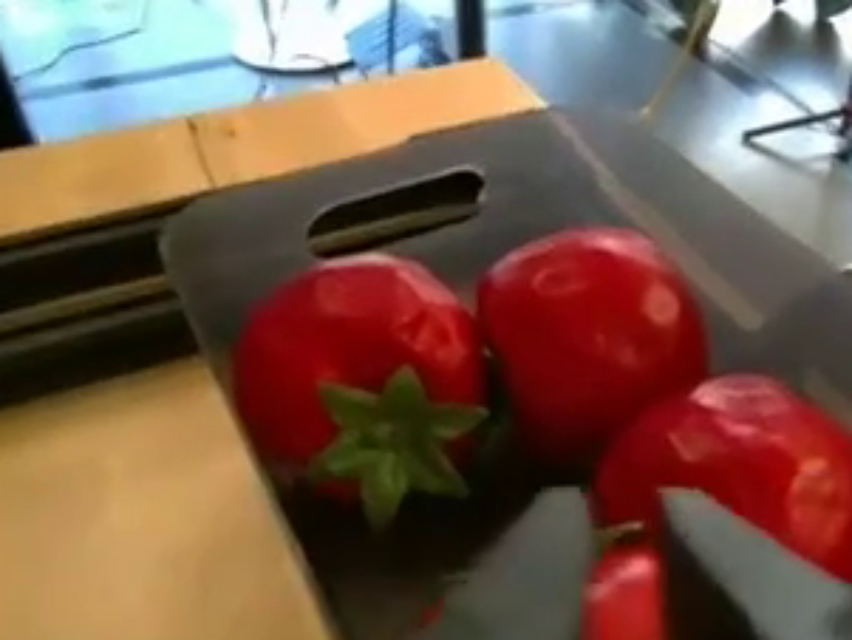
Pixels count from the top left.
[request] If a vertical line is drawn on the image halfway between the round red tomato at pixel [587, 310] and the round red fruit at pixel [355, 349], is the round red fruit at pixel [355, 349] to its right or left? Format: JSON
[reply] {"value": "left"}
[request] A tool is carried from the round red fruit at pixel [355, 349] straight over to the round red tomato at pixel [587, 310]. Does it head left or right in the picture? Format: JSON
[reply] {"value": "right"}
